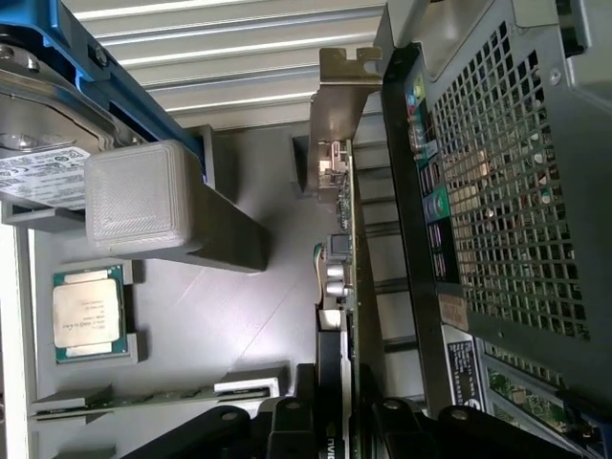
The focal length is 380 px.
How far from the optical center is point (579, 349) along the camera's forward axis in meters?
0.115

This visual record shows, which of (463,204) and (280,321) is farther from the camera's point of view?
(280,321)

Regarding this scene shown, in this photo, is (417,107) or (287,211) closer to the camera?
(417,107)

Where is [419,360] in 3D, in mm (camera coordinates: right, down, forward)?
(76, 85, 249)

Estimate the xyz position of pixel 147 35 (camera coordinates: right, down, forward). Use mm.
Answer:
(-116, -146, 274)

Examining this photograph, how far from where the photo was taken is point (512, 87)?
132mm

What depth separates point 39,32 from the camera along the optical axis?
0.101 metres

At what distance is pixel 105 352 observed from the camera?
23.9 centimetres

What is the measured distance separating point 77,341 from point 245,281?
111mm

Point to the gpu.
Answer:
(339, 240)

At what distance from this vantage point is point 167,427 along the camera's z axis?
0.797 ft

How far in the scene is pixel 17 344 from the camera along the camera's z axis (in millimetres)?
251

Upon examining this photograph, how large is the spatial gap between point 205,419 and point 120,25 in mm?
290

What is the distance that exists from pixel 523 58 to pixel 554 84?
19 millimetres

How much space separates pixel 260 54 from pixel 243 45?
14mm

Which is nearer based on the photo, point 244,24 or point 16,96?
point 16,96

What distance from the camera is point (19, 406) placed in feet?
0.815

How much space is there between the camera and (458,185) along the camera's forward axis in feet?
0.623
